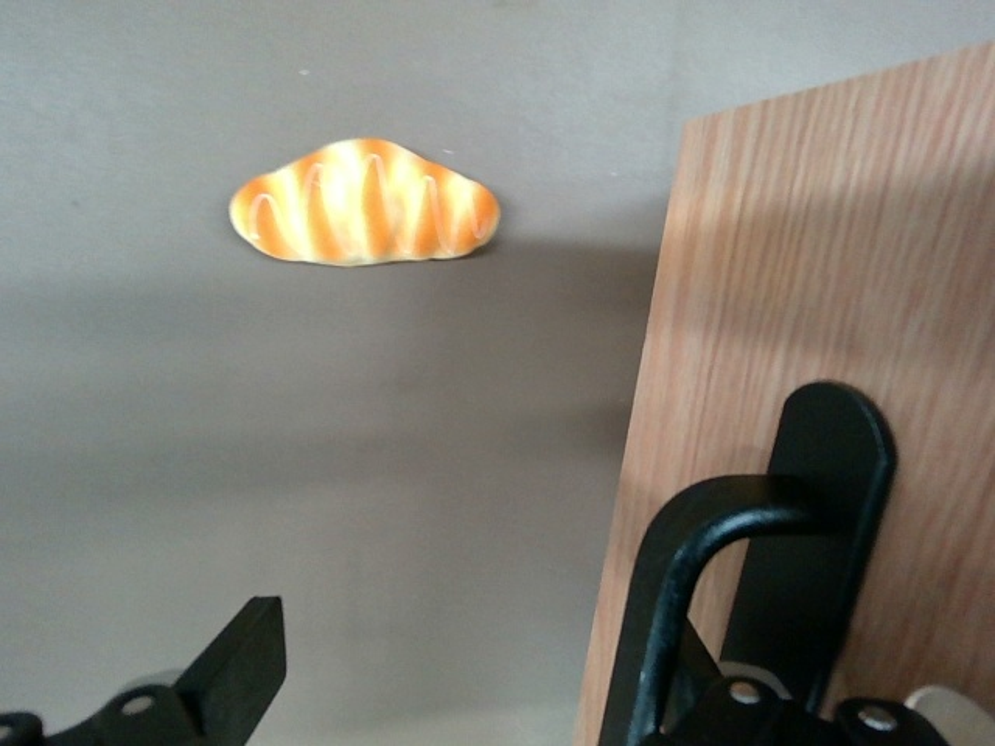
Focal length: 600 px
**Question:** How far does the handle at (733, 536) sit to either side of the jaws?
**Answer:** Right by 60 mm

